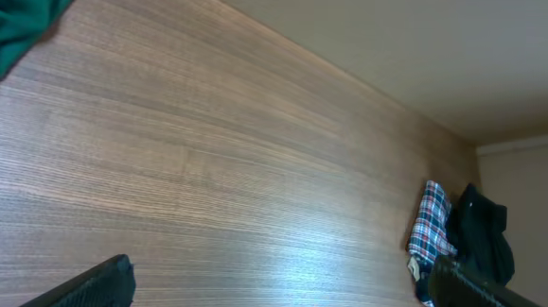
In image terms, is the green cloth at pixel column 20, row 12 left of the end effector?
yep
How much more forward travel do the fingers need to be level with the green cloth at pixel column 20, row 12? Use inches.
Something like 11.8 in.
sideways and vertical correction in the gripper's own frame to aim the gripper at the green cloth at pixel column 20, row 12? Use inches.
Move the gripper 11.4 in to the left and 2.8 in up.
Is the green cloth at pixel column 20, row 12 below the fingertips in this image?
Nope.
